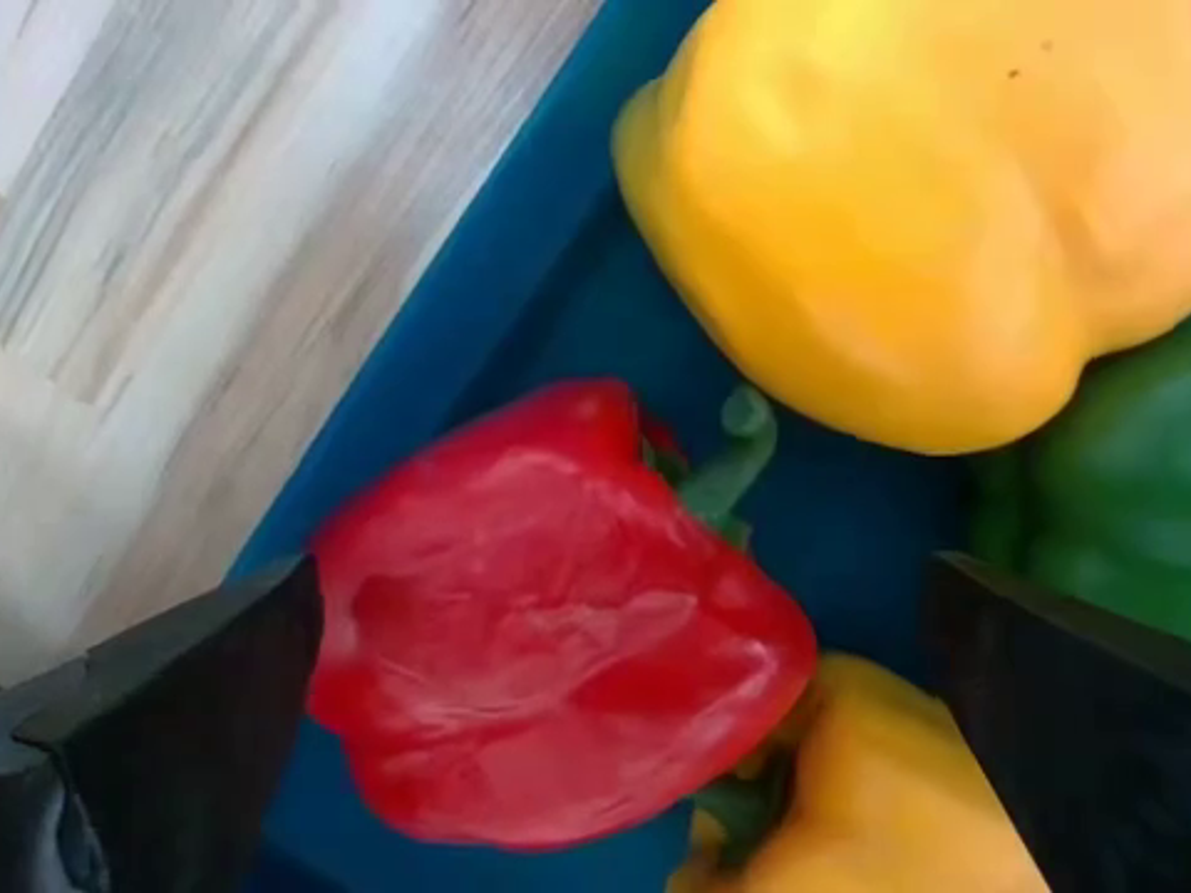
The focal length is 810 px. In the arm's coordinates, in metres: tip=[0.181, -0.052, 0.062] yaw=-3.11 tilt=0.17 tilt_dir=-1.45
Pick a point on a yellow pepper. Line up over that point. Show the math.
Yellow pepper: at (936, 212)
Where the gripper would land: (616, 575)
Offset right in the image: about 0.040 m
Offset up in the image: about 0.051 m
Image right, in the arm's axes = (cos(yaw), sin(yaw)) = (cos(-3.11), sin(-3.11)) = (-1.000, -0.032)
Image up, in the arm's axes = (-sin(yaw), cos(yaw)) = (0.032, -1.000)
Move = offset right * image right + offset up * image up = 0.040 * (-1.000, -0.032) + 0.051 * (0.032, -1.000) = (-0.038, -0.052) m
New position = tip + move = (0.181, -0.052) + (-0.038, -0.052) = (0.143, -0.104) m
Distance to move = sqrt((-0.038)^2 + (-0.052)^2) = 0.064 m
Lined up before the move (within 0.02 m)? 0.064 >= 0.02, so no
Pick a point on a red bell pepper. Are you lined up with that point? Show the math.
Red bell pepper: at (539, 651)
Where the gripper would land: (616, 575)
Offset right in the image: about -0.011 m
Offset up in the image: about -0.011 m
Image right, in the arm's axes = (cos(yaw), sin(yaw)) = (cos(-3.11), sin(-3.11)) = (-1.000, -0.032)
Image up, in the arm's axes = (-sin(yaw), cos(yaw)) = (0.032, -1.000)
Move = offset right * image right + offset up * image up = -0.011 * (-1.000, -0.032) + (-0.011) * (0.032, -1.000) = (0.011, 0.011) m
New position = tip + move = (0.181, -0.052) + (0.011, 0.011) = (0.192, -0.041) m
Distance to move = sqrt(0.011^2 + 0.011^2) = 0.016 m
Lined up (within 0.02 m)? 0.016 < 0.02, so yes
